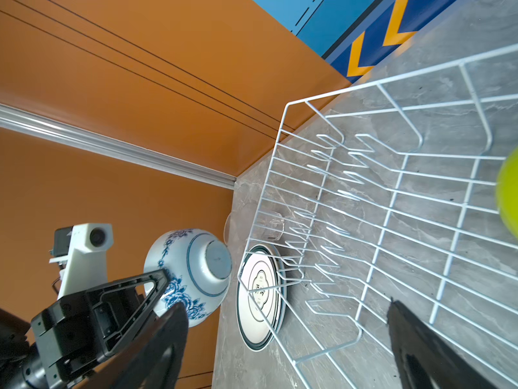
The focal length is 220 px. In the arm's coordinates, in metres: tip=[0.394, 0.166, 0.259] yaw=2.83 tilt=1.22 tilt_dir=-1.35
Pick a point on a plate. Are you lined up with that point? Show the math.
Plate: at (260, 265)
Going straight down, the gripper lands at: (476, 308)
Gap right in the picture ~ -0.379 m
Gap up in the picture ~ 0.086 m
Picture right, in the arm's axes = (cos(yaw), sin(yaw)) = (cos(2.83), sin(2.83)) = (-0.952, 0.307)
Picture up, in the arm's axes = (-sin(yaw), cos(yaw)) = (-0.307, -0.952)
Move = gap right * picture right + gap up * picture up = -0.379 * (-0.952, 0.307) + 0.086 * (-0.307, -0.952) = (0.334, -0.198) m
Target = tip + move = (0.394, 0.166) + (0.334, -0.198) = (0.728, -0.032) m
Length of the move = sqrt(0.334**2 + (-0.198)**2) = 0.388 m
Lined up (within 0.02 m)? 0.388 >= 0.02, so no
